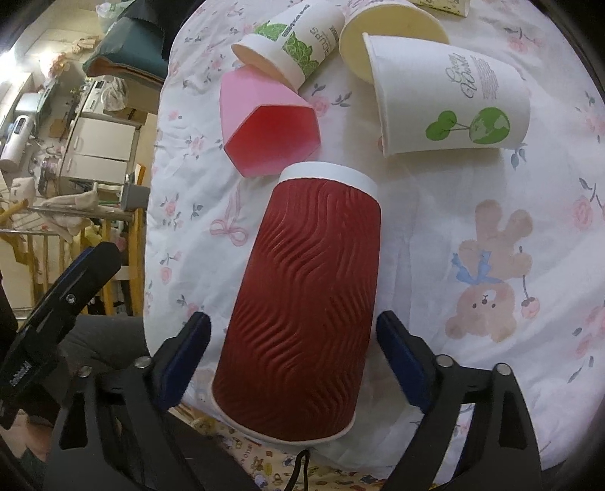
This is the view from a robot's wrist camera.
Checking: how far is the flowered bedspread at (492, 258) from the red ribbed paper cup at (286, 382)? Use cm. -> around 11.9 centimetres
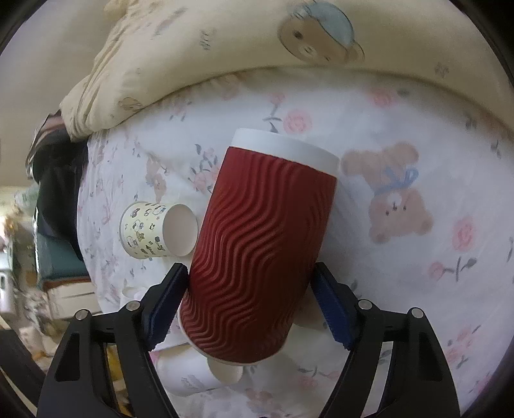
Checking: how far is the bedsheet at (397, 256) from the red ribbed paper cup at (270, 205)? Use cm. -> around 8.9 centimetres
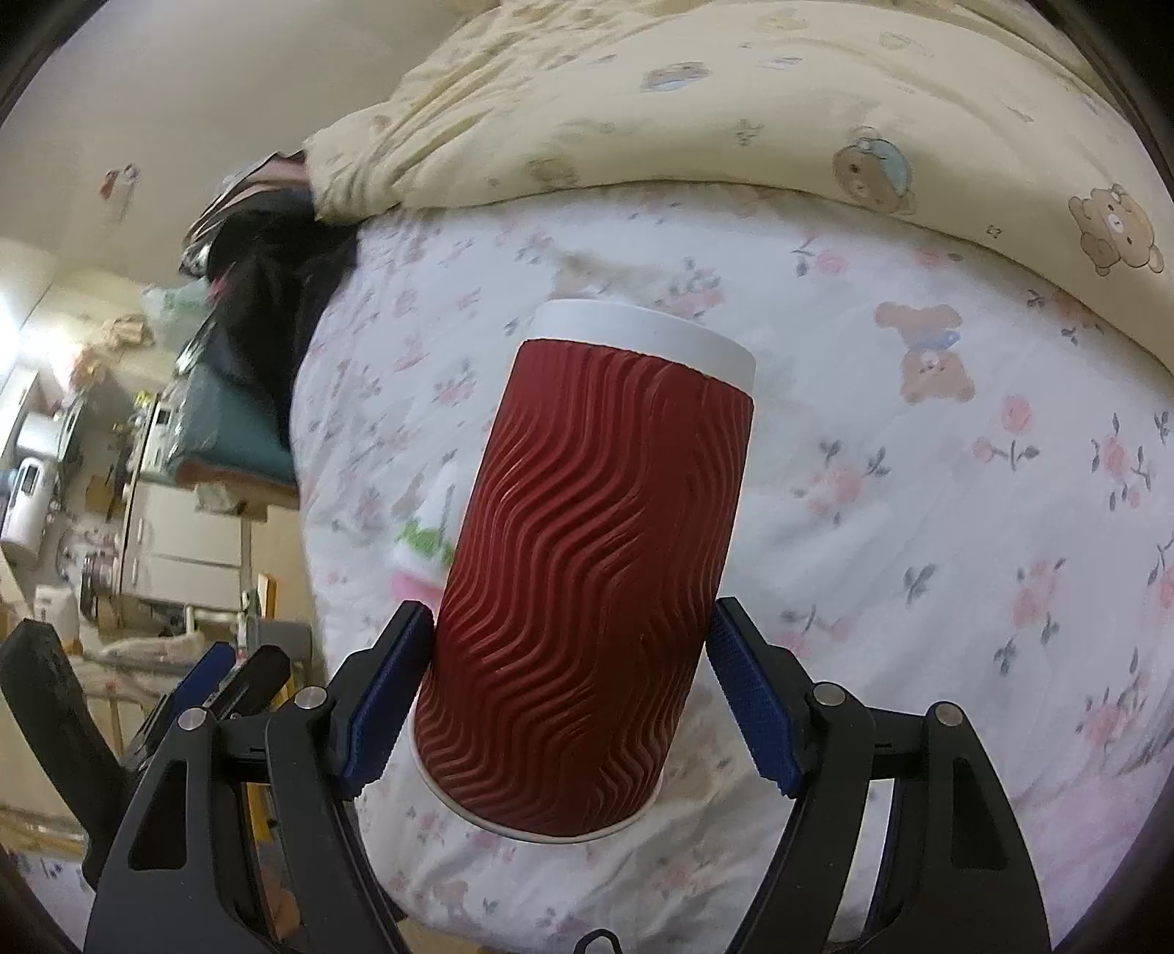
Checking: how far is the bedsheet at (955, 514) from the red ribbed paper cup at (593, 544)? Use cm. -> around 19.5 centimetres
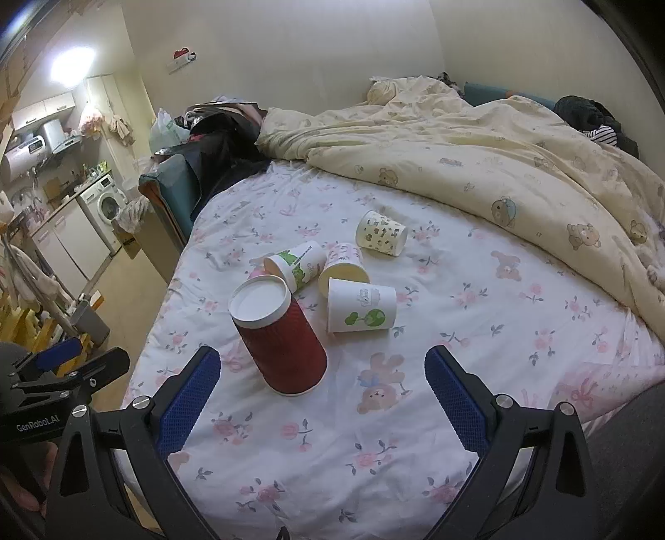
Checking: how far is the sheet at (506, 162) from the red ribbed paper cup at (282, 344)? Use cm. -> around 60.2 centimetres
